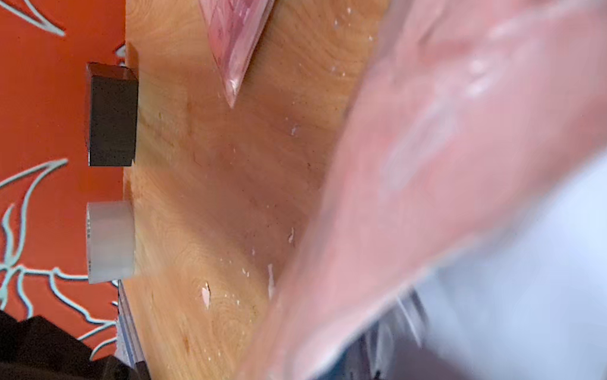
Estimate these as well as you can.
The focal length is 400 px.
How much distance separates the camera from the surface at 209,205, in centimetres? Approximately 28.0 cm.
Which is at less depth: the surface at 34,90 or the surface at 256,140? The surface at 256,140 is closest.
ok so the surface at 310,146 and the surface at 140,342, which one is further away from the camera in this shot That's the surface at 140,342.
How far does the surface at 307,152 lie from the point of view of this shot, in centimetres? 16.8 cm.
